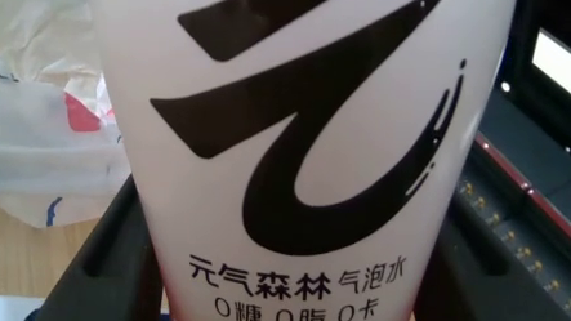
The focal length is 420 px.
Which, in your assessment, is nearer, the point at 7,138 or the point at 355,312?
the point at 355,312

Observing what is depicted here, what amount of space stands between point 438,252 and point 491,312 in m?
0.018

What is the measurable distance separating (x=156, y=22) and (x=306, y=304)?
5.3 centimetres

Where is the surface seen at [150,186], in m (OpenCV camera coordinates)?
(-0.024, 0.005, 0.071)

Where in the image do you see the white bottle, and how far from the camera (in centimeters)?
(304, 128), 6.0 centimeters

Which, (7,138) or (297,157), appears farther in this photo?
(7,138)

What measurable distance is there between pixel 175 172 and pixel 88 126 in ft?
0.460

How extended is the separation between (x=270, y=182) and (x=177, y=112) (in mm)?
17

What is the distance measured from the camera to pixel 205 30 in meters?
0.055

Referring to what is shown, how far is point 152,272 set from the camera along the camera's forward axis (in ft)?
0.279

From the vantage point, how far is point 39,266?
0.685 feet

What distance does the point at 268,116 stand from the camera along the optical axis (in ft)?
0.193

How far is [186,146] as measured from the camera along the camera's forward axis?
0.062 metres

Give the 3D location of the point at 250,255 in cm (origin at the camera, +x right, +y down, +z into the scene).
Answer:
(-0.6, 1.6, 7.0)

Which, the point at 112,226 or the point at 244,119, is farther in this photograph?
the point at 112,226

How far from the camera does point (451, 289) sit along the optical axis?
0.081m

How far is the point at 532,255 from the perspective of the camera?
2000 mm

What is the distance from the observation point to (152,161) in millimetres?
67
